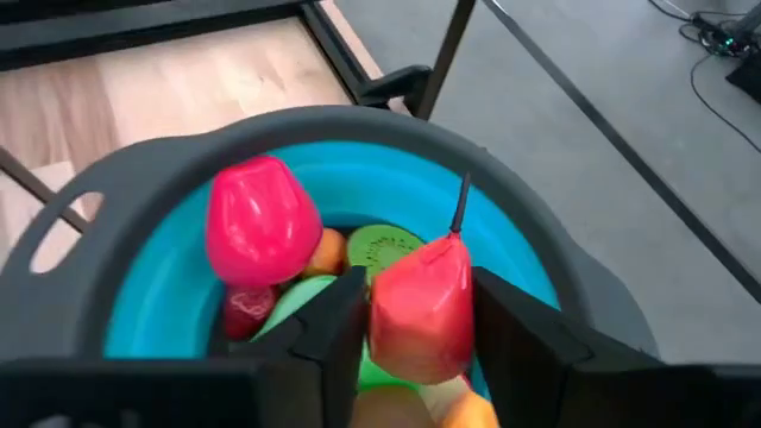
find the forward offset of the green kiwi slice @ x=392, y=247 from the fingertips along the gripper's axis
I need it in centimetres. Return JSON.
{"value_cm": 9.3}

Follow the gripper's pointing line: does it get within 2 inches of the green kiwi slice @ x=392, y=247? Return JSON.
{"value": true}

